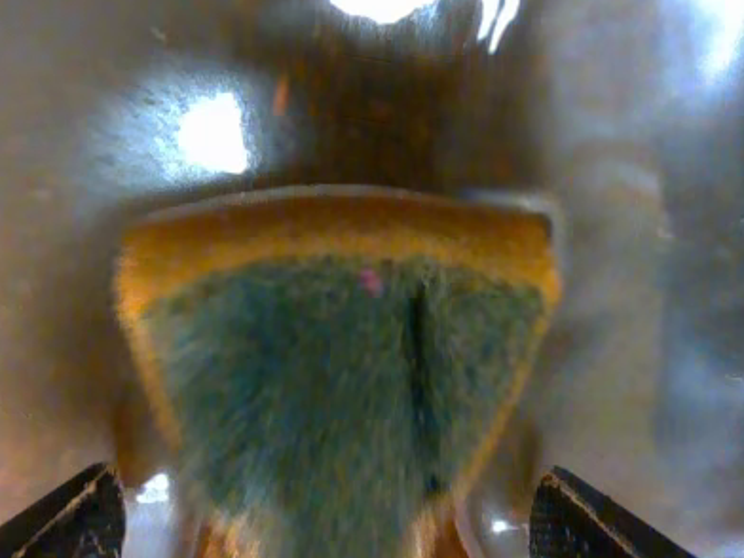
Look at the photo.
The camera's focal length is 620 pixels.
* **up-down alignment to the sponge, tool frame:** up by 4 cm
